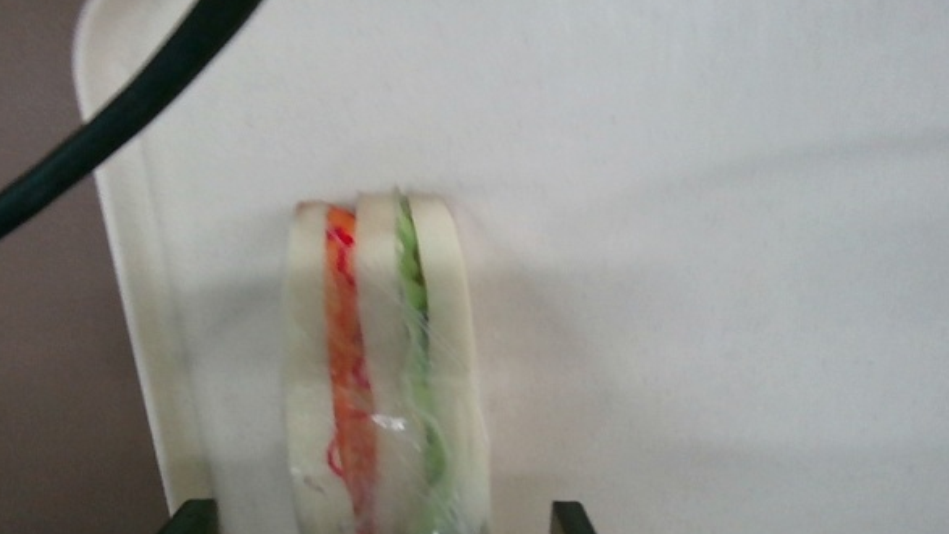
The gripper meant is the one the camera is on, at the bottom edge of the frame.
(1) Before grasping the tray at (219, 339), does the gripper need to go left?
Solution: Yes.
(2) I'm trying to aim at the sandwich at (385, 470) — tell me the sideways and up/down shift. (in meters)
Solution: 0.001 metres left and 0.013 metres up.
(3) How far should the end effector advance along its axis to be level with the tray at (219, 339), in meters?
Solution: 0.055 metres.
(4) Distance of the sandwich at (385, 470) from the lens, in meters?
Solution: 0.161 metres.
